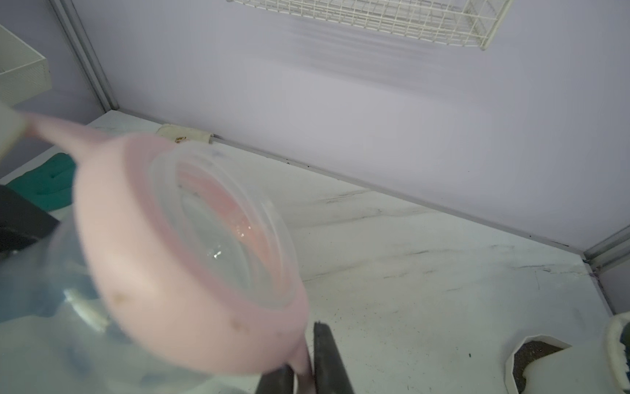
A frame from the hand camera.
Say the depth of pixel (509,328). 16 inches
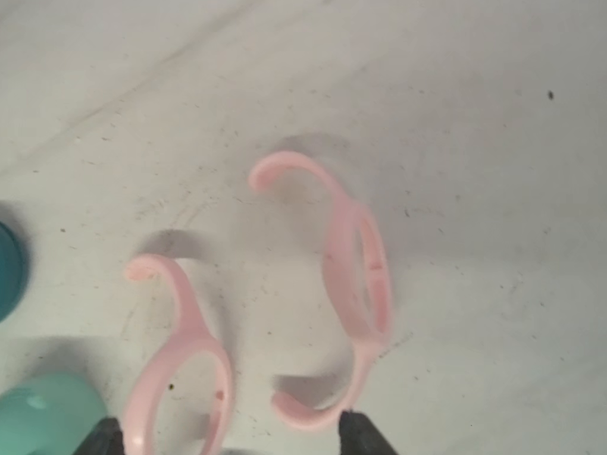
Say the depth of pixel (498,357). 9 inches
